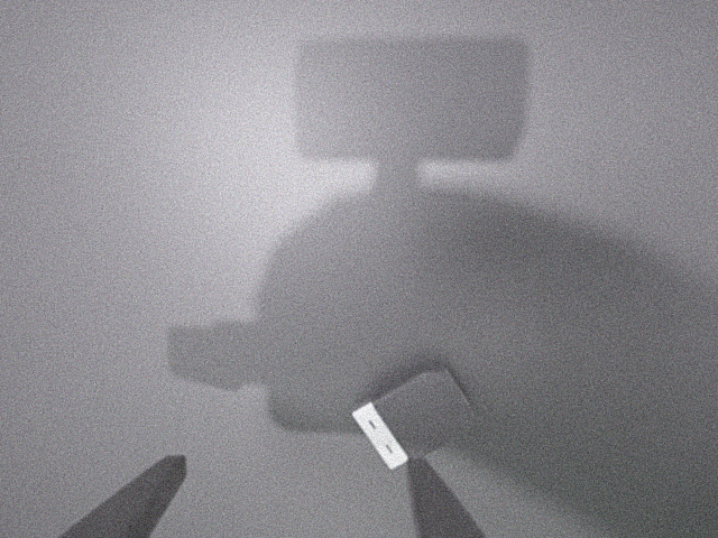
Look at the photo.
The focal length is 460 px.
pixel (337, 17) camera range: 154 mm
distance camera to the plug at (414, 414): 168 mm
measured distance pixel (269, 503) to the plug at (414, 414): 76 mm
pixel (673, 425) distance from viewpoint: 174 mm
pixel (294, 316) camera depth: 175 mm
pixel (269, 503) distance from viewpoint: 191 mm
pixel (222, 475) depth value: 189 mm
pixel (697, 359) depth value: 168 mm
